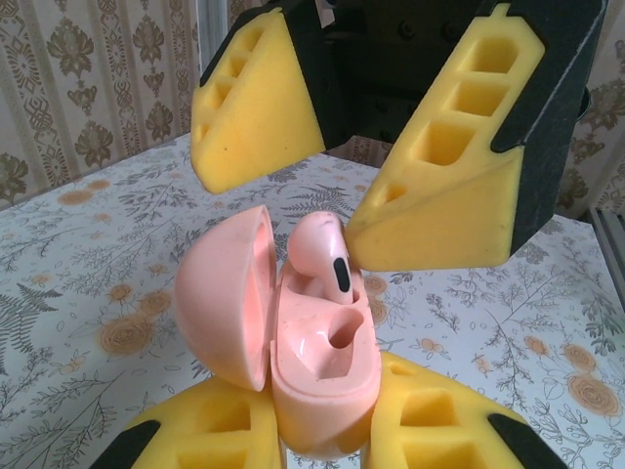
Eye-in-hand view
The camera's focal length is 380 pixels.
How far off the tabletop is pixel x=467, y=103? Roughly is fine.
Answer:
0.25 m
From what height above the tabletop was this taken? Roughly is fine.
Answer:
0.27 m
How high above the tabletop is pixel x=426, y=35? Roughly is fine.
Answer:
0.26 m
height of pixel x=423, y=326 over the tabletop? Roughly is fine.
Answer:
0.00 m
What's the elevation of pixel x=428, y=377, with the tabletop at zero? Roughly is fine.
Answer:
0.21 m
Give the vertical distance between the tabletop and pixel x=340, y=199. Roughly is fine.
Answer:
0.00 m
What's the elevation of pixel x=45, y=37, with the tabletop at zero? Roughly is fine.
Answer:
0.17 m
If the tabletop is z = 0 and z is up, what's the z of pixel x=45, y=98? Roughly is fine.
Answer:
0.10 m
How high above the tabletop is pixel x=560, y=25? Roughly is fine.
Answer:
0.26 m
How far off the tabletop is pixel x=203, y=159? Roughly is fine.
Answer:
0.22 m
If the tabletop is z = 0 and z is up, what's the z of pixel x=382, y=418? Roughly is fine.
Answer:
0.21 m
